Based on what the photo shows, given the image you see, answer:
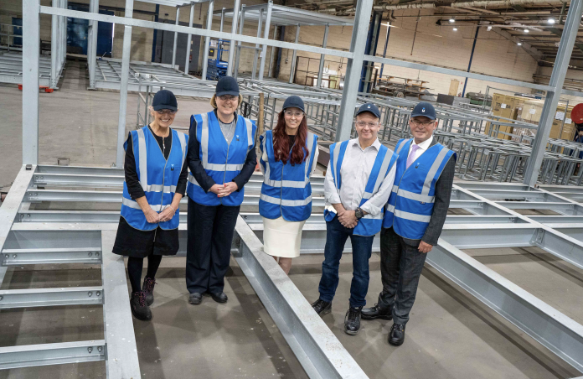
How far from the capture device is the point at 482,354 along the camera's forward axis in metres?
3.26

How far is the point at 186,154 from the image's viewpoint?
281cm

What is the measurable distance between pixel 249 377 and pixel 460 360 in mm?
1522

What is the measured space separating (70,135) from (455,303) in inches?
274

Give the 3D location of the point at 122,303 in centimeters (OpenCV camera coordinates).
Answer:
(-96, 65, 251)

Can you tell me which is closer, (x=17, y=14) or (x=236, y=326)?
(x=236, y=326)

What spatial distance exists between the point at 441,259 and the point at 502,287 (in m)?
0.64

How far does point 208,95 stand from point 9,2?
17272 mm

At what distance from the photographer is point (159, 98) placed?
2.59m

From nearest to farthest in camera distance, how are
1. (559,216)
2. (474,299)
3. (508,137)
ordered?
(474,299) < (559,216) < (508,137)

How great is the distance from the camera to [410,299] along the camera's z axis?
303 cm

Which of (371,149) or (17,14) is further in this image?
(17,14)

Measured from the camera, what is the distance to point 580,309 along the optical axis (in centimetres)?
417

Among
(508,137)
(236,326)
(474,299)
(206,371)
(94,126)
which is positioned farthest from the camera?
(508,137)

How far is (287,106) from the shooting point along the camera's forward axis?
283 cm

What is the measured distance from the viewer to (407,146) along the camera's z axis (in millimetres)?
2957

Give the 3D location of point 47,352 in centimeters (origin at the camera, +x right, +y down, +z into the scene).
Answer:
(-118, 79, 215)

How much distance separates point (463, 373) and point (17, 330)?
2933 mm

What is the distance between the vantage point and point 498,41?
2878 centimetres

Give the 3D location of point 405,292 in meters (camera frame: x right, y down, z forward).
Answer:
(0.76, 0.69, 2.98)

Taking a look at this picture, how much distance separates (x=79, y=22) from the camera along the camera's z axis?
18.8m

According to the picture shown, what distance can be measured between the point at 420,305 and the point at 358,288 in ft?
3.47

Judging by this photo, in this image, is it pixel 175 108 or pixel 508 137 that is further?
pixel 508 137
